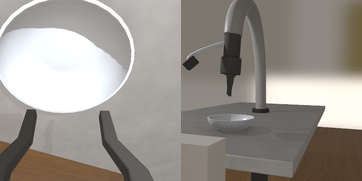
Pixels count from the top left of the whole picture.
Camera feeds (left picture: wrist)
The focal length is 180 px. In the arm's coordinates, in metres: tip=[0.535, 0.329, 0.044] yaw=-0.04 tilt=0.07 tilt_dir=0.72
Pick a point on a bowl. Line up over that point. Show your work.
Bowl: pixel (64, 54)
Going straight down, the gripper lands at: (64, 45)
Error right in the picture ~ -0.001 m
Error up in the picture ~ -0.012 m
Picture right, in the arm's axes = (cos(yaw), sin(yaw)) = (cos(-0.04), sin(-0.04)) = (0.999, -0.040)
Picture up, in the arm's axes = (-sin(yaw), cos(yaw)) = (0.040, 0.999)
Move = error right * picture right + error up * picture up = -0.001 * (0.999, -0.040) + (-0.012) * (0.040, 0.999) = (-0.001, -0.012) m
Goal = tip + move = (0.535, 0.329) + (-0.001, -0.012) = (0.534, 0.317) m
Distance to move = sqrt((-0.001)**2 + (-0.012)**2) = 0.012 m
Lined up before the move (within 0.02 m)? 0.012 < 0.02, so yes
